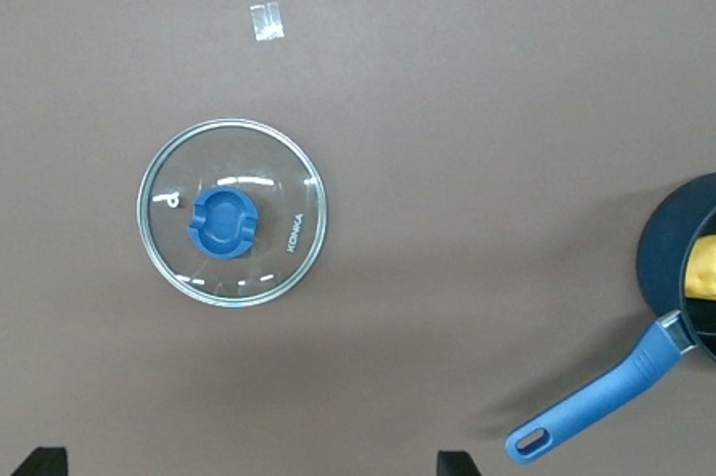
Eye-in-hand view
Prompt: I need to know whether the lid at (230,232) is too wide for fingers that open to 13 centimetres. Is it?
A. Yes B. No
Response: A

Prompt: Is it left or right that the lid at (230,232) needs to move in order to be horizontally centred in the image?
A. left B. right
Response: B

